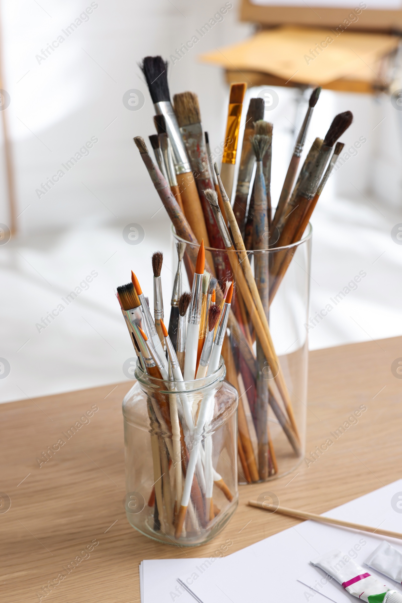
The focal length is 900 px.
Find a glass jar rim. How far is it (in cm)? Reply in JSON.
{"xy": [249, 251], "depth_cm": 64.9}
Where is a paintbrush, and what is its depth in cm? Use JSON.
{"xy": [263, 296], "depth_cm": 67.5}
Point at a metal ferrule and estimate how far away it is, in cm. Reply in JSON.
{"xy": [174, 136], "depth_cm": 66.3}
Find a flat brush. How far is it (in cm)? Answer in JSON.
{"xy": [177, 143], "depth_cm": 66.3}
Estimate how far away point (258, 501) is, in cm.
68.7
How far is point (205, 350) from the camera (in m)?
0.61
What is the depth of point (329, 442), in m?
0.75
